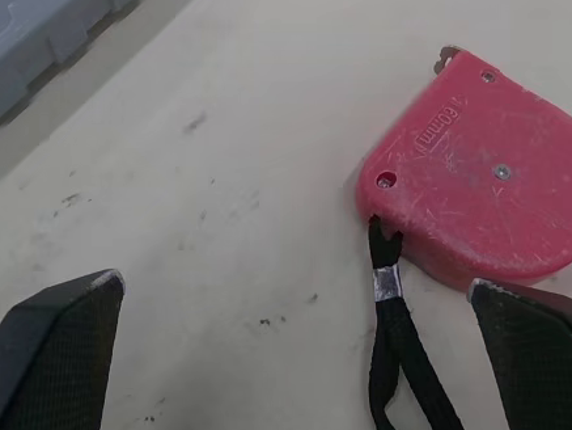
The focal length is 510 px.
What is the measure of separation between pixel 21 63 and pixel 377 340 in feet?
0.399

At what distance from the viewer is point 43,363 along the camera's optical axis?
0.206 ft

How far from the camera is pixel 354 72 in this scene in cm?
16.5

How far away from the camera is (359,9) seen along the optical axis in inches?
6.95

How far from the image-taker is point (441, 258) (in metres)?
0.129

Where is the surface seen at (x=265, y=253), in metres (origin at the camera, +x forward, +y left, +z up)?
(0.137, 0.006, -0.011)

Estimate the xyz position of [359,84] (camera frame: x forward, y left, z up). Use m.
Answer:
(0.164, -0.023, 0.040)

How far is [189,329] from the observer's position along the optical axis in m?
0.127

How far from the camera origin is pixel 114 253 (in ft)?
0.439

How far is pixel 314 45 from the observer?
16.9cm

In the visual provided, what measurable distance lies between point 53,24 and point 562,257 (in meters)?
0.148

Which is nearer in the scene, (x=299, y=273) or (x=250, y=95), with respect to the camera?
(x=299, y=273)

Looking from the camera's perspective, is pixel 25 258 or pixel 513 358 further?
pixel 25 258

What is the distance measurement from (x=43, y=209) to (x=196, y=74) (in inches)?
2.41

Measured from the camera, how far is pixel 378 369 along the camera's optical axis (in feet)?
0.406

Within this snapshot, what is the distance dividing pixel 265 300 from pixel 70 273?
2.03 inches

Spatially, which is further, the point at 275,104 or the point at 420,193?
the point at 275,104

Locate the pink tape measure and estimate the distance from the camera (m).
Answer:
(495, 172), 0.136 m
